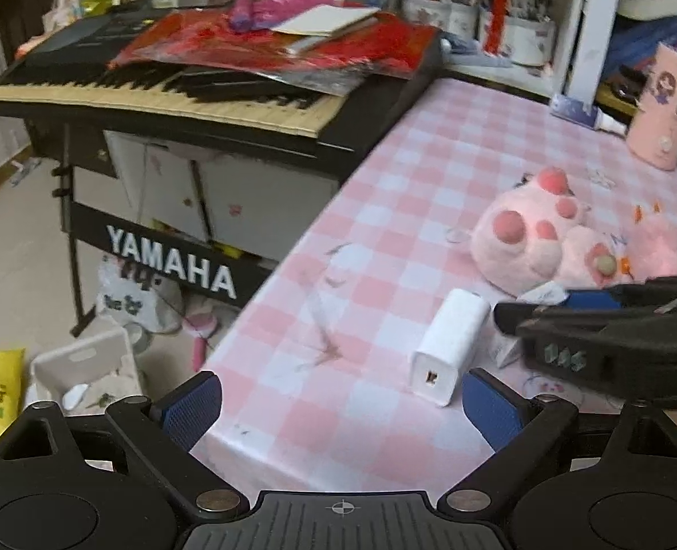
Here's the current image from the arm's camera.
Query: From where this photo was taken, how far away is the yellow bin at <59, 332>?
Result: There isn't a yellow bin in this view.
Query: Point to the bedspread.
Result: I can't find the bedspread in this picture.
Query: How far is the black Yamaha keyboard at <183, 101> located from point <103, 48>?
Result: About 34.5 centimeters, straight-line.
